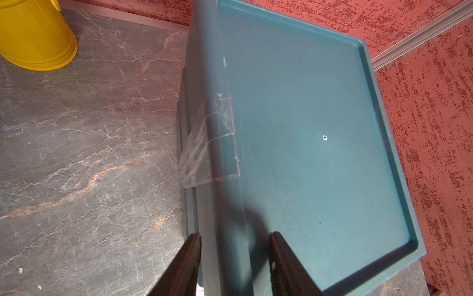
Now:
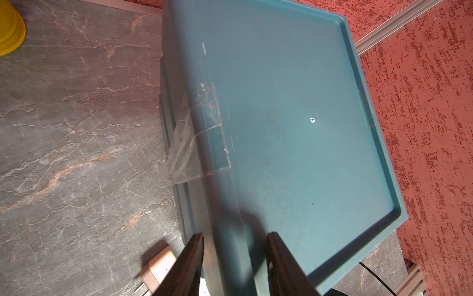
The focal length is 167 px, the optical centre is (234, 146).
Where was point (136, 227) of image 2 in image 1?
[161, 229]
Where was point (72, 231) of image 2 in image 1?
[105, 229]
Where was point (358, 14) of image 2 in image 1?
[378, 31]
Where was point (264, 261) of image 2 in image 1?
moved
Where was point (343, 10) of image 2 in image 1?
[363, 27]
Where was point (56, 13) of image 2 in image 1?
[102, 31]
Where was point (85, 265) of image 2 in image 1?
[114, 262]
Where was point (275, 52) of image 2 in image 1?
[311, 76]
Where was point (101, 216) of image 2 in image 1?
[131, 216]
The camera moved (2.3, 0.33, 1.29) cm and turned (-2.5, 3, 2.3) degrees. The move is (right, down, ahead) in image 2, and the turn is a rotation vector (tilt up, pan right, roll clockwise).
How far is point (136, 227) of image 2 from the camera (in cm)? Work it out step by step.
Match in image 1: (161, 229)
Lens distortion: small, but non-square pixels can throw off triangulation
Depth ≈ 25.4 cm
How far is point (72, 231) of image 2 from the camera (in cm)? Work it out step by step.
Match in image 1: (105, 229)
Lens distortion: small, but non-square pixels can throw off triangulation
Depth ≈ 22.4 cm
